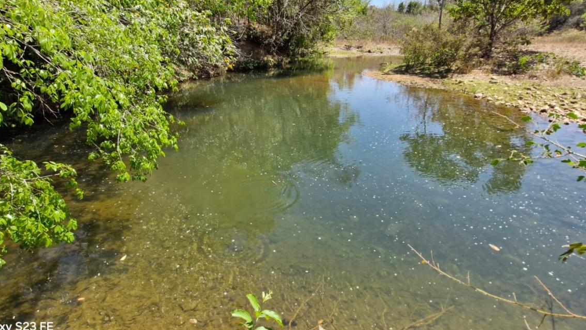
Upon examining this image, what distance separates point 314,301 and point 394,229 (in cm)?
204

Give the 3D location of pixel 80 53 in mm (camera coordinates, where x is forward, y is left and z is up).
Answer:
(3422, 2327, 1234)

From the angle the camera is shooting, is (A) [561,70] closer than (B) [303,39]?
Yes

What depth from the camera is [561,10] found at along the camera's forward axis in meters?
17.8

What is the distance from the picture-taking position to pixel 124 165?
4651 mm

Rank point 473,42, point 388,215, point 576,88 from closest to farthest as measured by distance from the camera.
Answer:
1. point 388,215
2. point 576,88
3. point 473,42

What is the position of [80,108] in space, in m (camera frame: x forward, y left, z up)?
(3.93, 2.65, 0.72)

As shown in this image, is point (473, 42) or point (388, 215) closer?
point (388, 215)

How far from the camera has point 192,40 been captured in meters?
9.01

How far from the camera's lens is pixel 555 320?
344cm

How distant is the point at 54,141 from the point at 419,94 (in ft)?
52.8

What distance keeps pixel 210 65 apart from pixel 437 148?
14.1m

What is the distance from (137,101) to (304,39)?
79.0 feet

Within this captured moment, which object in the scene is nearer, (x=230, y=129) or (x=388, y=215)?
(x=388, y=215)

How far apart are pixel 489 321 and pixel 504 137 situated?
7.62 metres

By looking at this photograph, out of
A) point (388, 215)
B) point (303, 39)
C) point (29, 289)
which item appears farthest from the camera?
point (303, 39)

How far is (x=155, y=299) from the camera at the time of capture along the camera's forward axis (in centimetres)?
408

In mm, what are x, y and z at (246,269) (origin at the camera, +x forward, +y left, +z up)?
(4559, 668, -1546)

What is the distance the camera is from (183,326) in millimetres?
3714

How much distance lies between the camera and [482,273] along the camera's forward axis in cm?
418

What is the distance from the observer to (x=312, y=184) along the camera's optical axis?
686 centimetres

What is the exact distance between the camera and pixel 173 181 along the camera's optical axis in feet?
23.1

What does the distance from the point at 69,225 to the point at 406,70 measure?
80.0 ft
